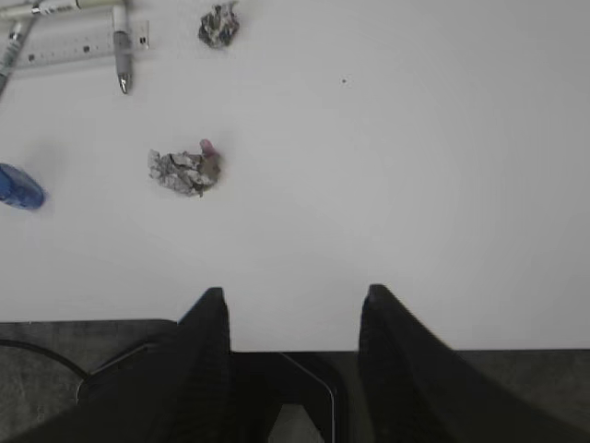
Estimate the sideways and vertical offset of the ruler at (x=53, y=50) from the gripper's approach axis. Left: 20.1cm, up: 3.1cm
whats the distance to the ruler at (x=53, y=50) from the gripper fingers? Roughly 38.1cm
